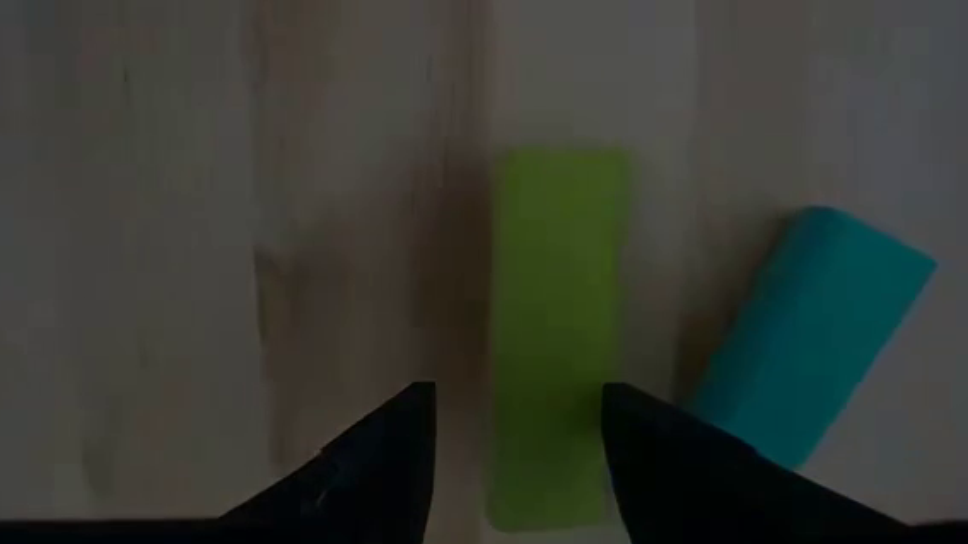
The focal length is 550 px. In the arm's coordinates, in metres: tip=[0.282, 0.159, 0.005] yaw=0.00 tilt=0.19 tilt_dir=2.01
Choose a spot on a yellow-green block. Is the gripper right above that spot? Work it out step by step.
Yellow-green block: pixel (559, 333)
Spot straight below the gripper: (521, 405)
Error right in the picture ≈ 0.007 m
Error up in the picture ≈ 0.015 m
Picture right, in the arm's axes = (cos(yaw), sin(yaw)) = (cos(0.00), sin(0.00)) = (1.000, 0.000)
Picture up, in the arm's axes = (-sin(yaw), cos(yaw)) = (0.000, 1.000)
Move = error right × picture right + error up × picture up = 0.007 × (1.000, 0.000) + 0.015 × (0.000, 1.000) = (0.007, 0.015) m
Goal = tip + move = (0.282, 0.159) + (0.007, 0.015) = (0.289, 0.174) m
Length of the move = √(0.007² + 0.015²) = 0.017 m
Lined up (within 0.02 m)? 0.017 < 0.02, so yes
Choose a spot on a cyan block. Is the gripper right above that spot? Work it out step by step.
Cyan block: pixel (806, 357)
Spot straight below the gripper: (521, 405)
Error right in the picture ≈ 0.054 m
Error up in the picture ≈ 0.011 m
Picture right, in the arm's axes = (cos(yaw), sin(yaw)) = (cos(0.00), sin(0.00)) = (1.000, 0.000)
Picture up, in the arm's axes = (-sin(yaw), cos(yaw)) = (0.000, 1.000)
Move = error right × picture right + error up × picture up = 0.054 × (1.000, 0.000) + 0.011 × (0.000, 1.000) = (0.054, 0.011) m
Goal = tip + move = (0.282, 0.159) + (0.054, 0.011) = (0.336, 0.170) m
Length of the move = √(0.054² + 0.011²) = 0.055 m
Lined up (within 0.02 m)? 0.055 ≥ 0.02, so no
